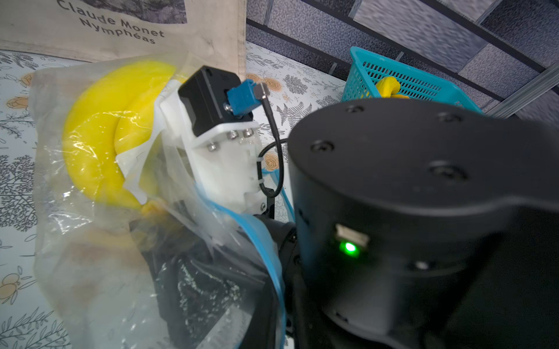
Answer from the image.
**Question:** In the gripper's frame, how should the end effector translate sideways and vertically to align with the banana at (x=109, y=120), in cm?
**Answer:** 14.4 centimetres left, 5.1 centimetres up

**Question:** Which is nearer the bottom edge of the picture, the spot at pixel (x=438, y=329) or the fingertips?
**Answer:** the spot at pixel (x=438, y=329)

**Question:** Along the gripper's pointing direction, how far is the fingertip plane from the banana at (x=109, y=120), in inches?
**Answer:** about 4.0 inches

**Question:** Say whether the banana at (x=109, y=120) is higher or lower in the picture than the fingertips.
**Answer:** higher

